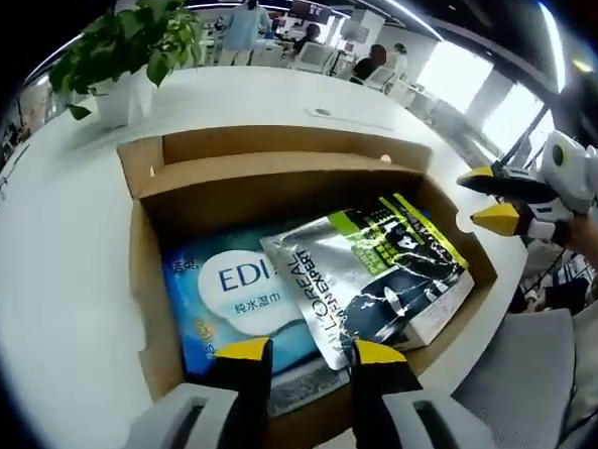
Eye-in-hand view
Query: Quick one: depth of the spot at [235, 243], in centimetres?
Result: 16.6 cm
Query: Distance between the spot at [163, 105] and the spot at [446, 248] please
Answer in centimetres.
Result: 60.6 cm
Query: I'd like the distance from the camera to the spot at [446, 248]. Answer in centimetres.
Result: 16.7 cm
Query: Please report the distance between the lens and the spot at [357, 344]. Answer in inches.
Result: 3.7 in
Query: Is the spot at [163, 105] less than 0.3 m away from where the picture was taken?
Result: Nope
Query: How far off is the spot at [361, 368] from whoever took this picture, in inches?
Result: 2.8 in
